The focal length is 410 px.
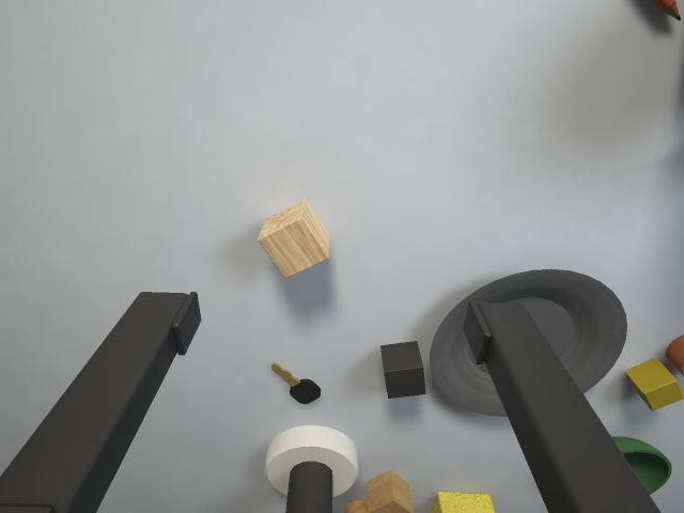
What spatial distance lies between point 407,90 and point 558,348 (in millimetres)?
241

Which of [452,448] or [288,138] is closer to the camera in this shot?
[288,138]

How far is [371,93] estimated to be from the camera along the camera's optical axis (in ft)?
0.81

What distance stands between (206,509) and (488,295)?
0.39 metres

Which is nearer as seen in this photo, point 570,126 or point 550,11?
point 550,11

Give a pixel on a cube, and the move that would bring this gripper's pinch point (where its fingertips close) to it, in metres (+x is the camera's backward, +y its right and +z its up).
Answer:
(654, 384), offset (-0.221, 0.254, -0.088)

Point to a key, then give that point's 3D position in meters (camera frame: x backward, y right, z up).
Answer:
(298, 387), at (-0.360, -0.038, -0.114)

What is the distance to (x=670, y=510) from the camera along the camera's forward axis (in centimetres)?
46.2

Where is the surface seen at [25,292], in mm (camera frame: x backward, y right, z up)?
(-313, -241, -27)

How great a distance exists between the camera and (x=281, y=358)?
0.35 metres

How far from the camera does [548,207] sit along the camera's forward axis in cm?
28.3

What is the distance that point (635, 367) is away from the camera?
13.93 inches

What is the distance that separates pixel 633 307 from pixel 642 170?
4.49 inches

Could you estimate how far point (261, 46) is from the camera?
233mm

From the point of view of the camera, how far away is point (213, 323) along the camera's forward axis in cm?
32.9

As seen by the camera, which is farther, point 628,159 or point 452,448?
point 452,448

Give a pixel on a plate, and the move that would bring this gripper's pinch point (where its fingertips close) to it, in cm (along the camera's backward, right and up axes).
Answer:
[561,314], offset (-20.8, 17.3, -3.0)

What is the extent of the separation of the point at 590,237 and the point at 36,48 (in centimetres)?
36.8

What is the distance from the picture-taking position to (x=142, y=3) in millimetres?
222

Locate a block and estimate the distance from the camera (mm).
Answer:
(295, 238), 256 mm

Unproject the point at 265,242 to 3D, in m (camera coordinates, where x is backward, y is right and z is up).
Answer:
(-0.257, -0.048, 0.009)
